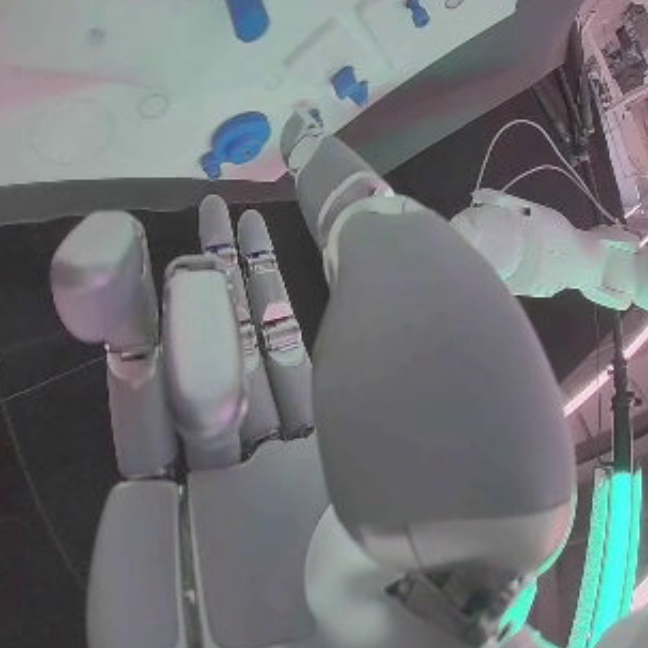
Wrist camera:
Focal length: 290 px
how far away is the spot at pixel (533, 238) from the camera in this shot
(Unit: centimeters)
~30.2 centimeters.
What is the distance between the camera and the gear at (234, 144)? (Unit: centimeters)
~24.4 centimeters.
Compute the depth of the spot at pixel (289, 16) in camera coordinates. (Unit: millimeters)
~146 millimeters.
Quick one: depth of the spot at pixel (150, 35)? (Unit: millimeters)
~112 millimeters.
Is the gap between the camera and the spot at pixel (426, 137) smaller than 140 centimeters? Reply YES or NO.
YES.
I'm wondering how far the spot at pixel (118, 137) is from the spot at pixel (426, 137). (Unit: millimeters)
~610 millimeters.
